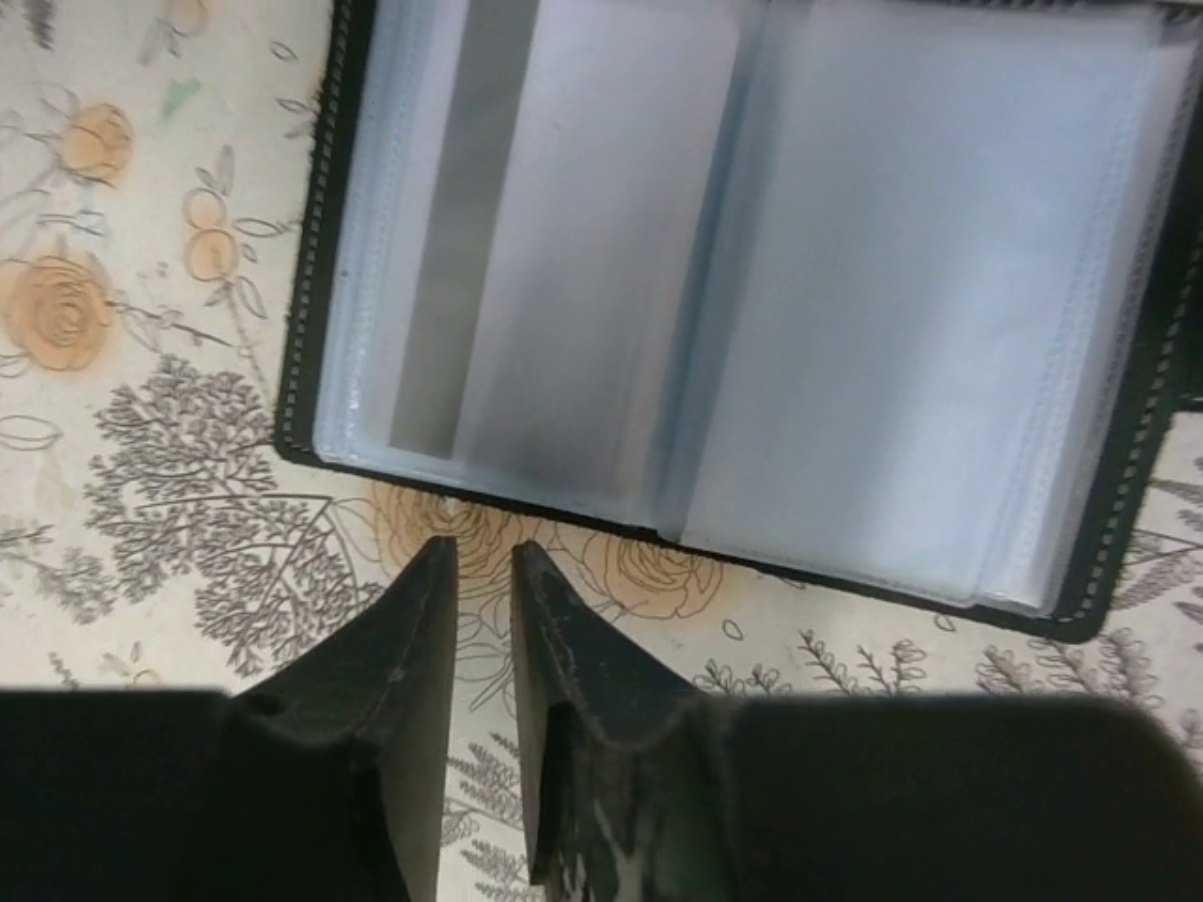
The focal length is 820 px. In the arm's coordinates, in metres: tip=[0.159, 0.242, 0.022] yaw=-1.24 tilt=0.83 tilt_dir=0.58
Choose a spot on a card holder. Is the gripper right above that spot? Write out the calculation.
Card holder: pixel (758, 299)
Spot straight below the gripper: (509, 541)
Offset right in the image ≈ 0.048 m
Offset up in the image ≈ 0.047 m
Image right, in the arm's axes = (cos(yaw), sin(yaw)) = (cos(-1.24), sin(-1.24)) = (0.325, -0.946)
Image up, in the arm's axes = (-sin(yaw), cos(yaw)) = (0.946, 0.325)
Move = offset right · image right + offset up · image up = 0.048 · (0.325, -0.946) + 0.047 · (0.946, 0.325) = (0.060, -0.030) m
Target = tip + move = (0.159, 0.242) + (0.060, -0.030) = (0.219, 0.212) m
Distance to move = √(0.060² + (-0.030)²) = 0.067 m
Lined up (within 0.02 m)? 0.067 ≥ 0.02, so no
